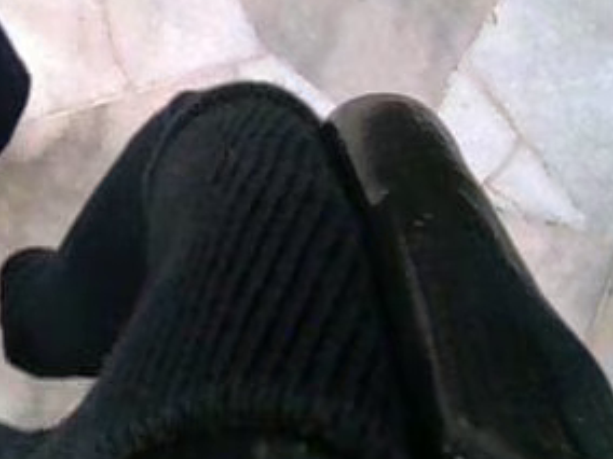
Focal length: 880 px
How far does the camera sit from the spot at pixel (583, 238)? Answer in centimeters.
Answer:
Around 80.6 cm.
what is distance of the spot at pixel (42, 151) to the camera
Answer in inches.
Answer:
About 28.7 in.
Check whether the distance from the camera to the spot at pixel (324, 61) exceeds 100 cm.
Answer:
No
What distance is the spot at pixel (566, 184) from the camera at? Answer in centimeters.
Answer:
Its depth is about 81.7 cm.
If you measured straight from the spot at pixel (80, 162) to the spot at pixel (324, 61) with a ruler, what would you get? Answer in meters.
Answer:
It's about 0.240 m.
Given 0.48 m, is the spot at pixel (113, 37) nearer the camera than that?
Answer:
No
